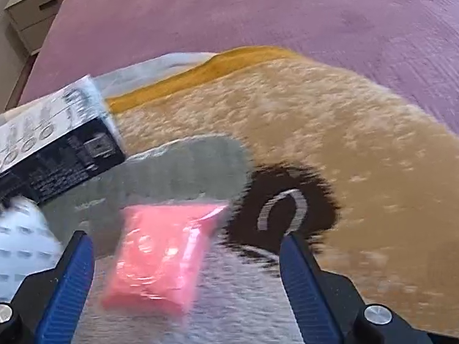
(1) width of the pink packet at [161, 250] in m? Just the number.
Solution: 0.038
(2) Now determine: the purple cover at [440, 1] or the pink packet at [161, 250], which is farther from the camera?
Solution: purple cover
